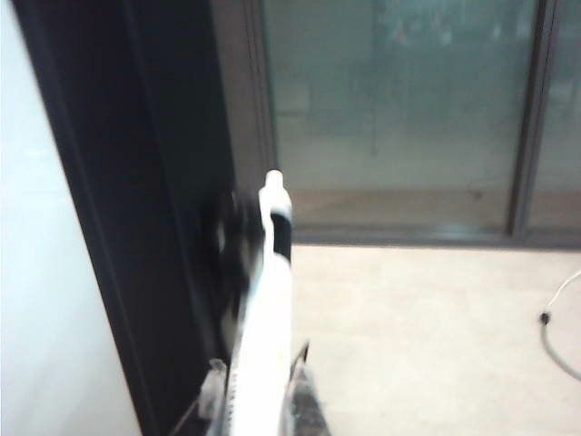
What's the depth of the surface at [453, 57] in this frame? 5.4 ft.
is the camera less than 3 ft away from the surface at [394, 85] No.
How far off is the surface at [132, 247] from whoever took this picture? 0.3 ft.
